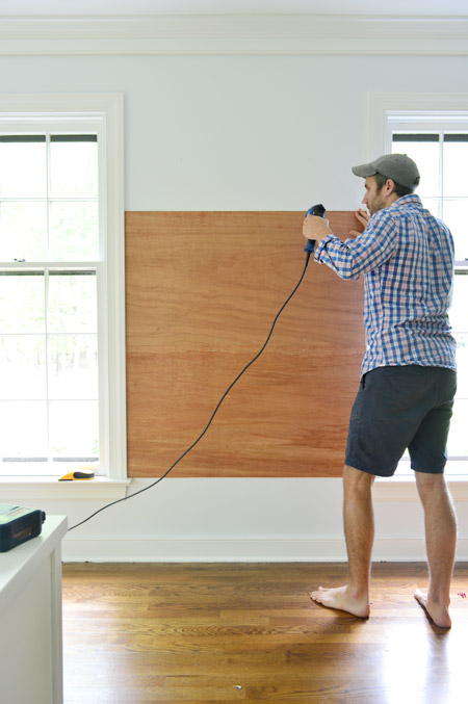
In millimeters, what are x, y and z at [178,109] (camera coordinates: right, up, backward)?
(-280, 1219, -2508)

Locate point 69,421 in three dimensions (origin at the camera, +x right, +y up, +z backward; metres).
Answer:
(-0.88, -0.37, -2.67)

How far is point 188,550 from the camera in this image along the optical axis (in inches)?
100

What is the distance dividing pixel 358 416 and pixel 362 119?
5.10ft

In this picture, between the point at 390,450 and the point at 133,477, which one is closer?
the point at 390,450

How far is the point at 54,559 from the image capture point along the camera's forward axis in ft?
3.84

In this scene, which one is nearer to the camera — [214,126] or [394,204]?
[394,204]

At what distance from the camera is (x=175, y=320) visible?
254 centimetres

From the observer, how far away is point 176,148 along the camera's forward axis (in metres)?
2.52

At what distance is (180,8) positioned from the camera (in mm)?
2371

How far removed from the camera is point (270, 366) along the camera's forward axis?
2.54m

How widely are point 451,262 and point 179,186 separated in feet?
4.47

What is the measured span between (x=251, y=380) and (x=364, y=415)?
0.75 meters

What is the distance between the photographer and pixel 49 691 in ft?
3.82

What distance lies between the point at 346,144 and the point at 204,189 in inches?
29.9

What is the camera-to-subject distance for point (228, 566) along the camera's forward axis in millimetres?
2492

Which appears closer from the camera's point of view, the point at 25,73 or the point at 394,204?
the point at 394,204

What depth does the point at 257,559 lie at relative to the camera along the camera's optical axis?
8.33ft

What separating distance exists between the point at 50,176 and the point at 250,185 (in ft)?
3.47

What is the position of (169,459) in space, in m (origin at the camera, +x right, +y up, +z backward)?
(-0.33, -0.55, -2.55)

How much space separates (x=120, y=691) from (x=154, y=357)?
1.42 m
